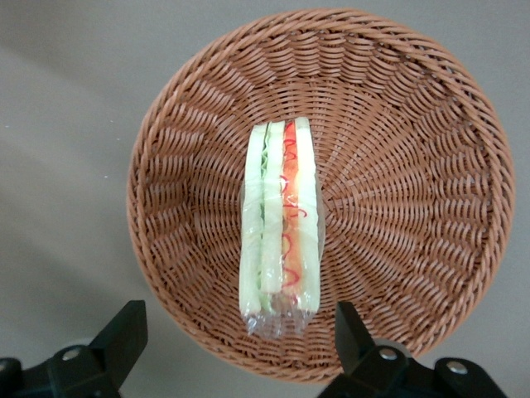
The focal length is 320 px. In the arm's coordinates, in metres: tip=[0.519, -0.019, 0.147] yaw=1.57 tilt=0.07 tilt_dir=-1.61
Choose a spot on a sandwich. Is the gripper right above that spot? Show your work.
Sandwich: at (280, 219)
Going straight down, the gripper lands at: (248, 287)
Error right in the picture ≈ 0.018 m
Error up in the picture ≈ 0.034 m
Picture right, in the arm's axes = (cos(yaw), sin(yaw)) = (cos(1.57), sin(1.57)) = (0.001, 1.000)
Picture up, in the arm's axes = (-sin(yaw), cos(yaw)) = (-1.000, 0.001)
Move = error right * picture right + error up * picture up = 0.018 * (0.001, 1.000) + 0.034 * (-1.000, 0.001) = (-0.034, 0.018) m
Target = tip + move = (0.519, -0.019) + (-0.034, 0.018) = (0.485, -0.001) m
Length of the move = sqrt((-0.034)^2 + 0.018^2) = 0.038 m
Lined up (within 0.02 m)? 0.038 >= 0.02, so no
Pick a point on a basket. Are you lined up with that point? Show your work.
Basket: at (405, 167)
Going straight down, the gripper lands at: (248, 287)
Error right in the picture ≈ 0.123 m
Error up in the picture ≈ 0.063 m
Picture right, in the arm's axes = (cos(yaw), sin(yaw)) = (cos(1.57), sin(1.57)) = (0.001, 1.000)
Picture up, in the arm's axes = (-sin(yaw), cos(yaw)) = (-1.000, 0.001)
Move = error right * picture right + error up * picture up = 0.123 * (0.001, 1.000) + 0.063 * (-1.000, 0.001) = (-0.063, 0.123) m
Target = tip + move = (0.519, -0.019) + (-0.063, 0.123) = (0.456, 0.104) m
Length of the move = sqrt((-0.063)^2 + 0.123^2) = 0.138 m
Lined up (within 0.02 m)? 0.138 >= 0.02, so no
